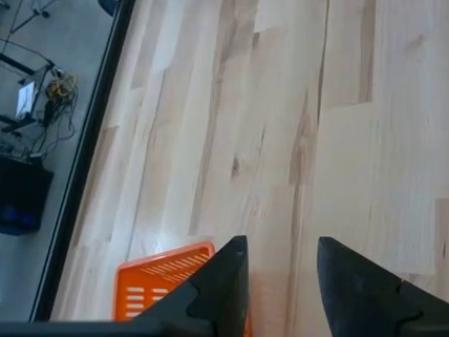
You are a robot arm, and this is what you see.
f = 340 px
Along the tool axis, the tray near (154, 286) sits beyond the tool tip by 16 cm.
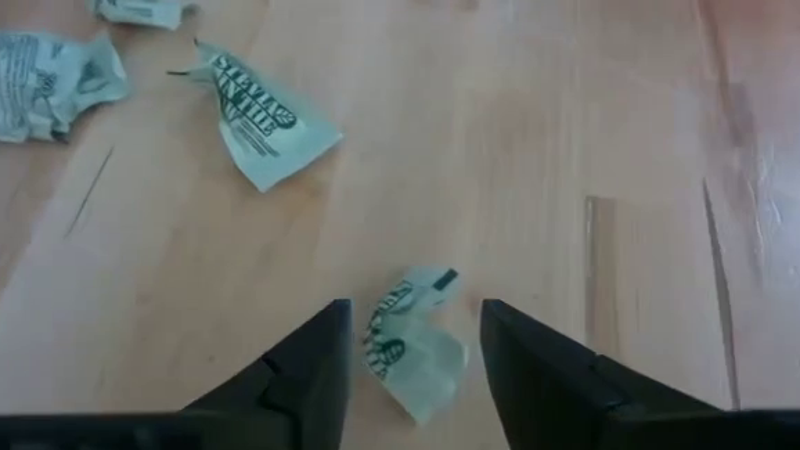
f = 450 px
Along the tool axis, the flatter wrapper sits beyond the tool tip by 6 cm.
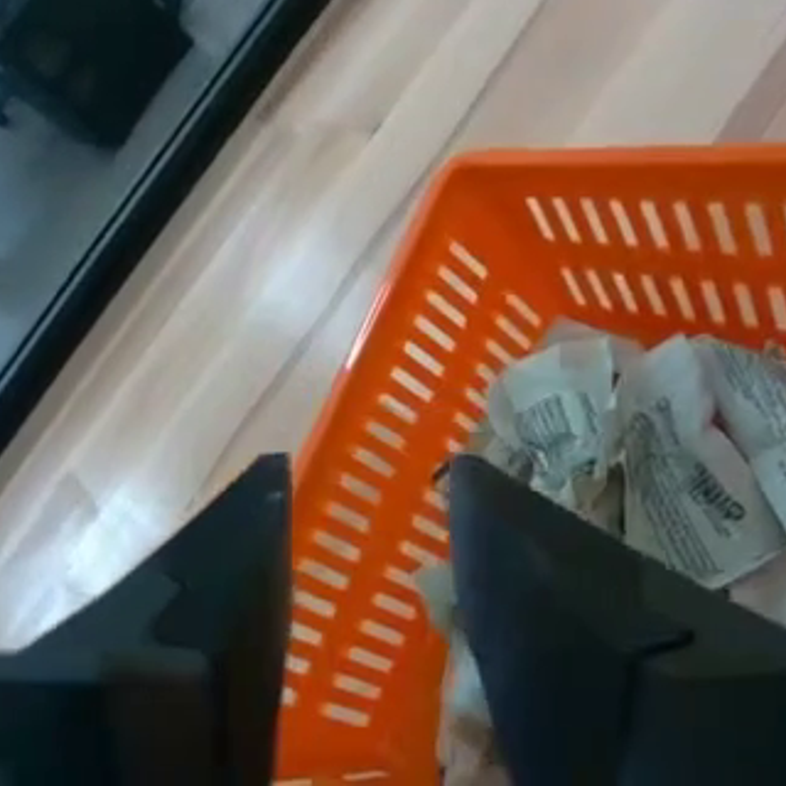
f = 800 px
Along the tool axis, the orange bin near (416, 421) sits beyond the tool tip by 8 cm.
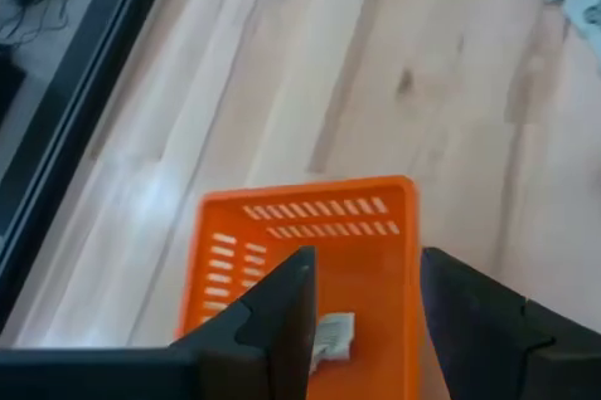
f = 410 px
Along the tool axis, the orange basket near (360, 272) sits beyond the tool tip by 10 cm.
